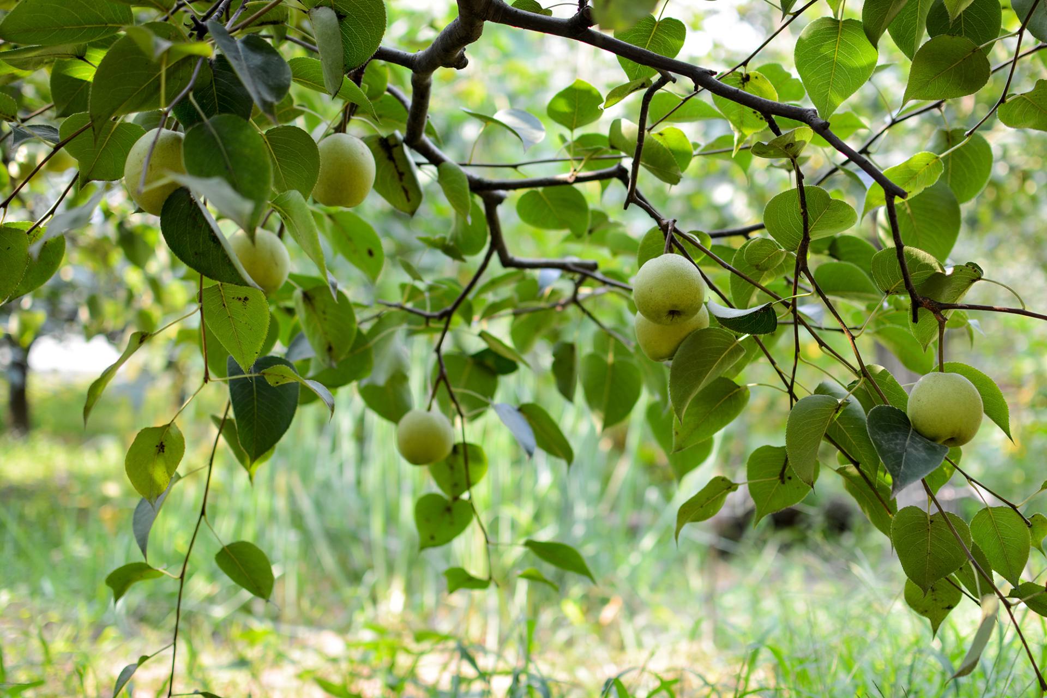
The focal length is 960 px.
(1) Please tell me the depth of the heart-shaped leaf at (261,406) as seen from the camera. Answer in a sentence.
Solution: In this image, the depth of the heart-shaped leaf at (261,406) is roughly 113 cm.
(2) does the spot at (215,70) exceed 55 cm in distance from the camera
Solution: Yes.
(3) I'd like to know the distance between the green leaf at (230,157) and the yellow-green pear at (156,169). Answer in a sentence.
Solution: The vector from the green leaf at (230,157) to the yellow-green pear at (156,169) has a length of 13 cm.
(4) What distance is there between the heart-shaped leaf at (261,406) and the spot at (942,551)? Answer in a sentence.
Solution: Measured in 3D, the distance from the heart-shaped leaf at (261,406) to the spot at (942,551) is 76 cm.
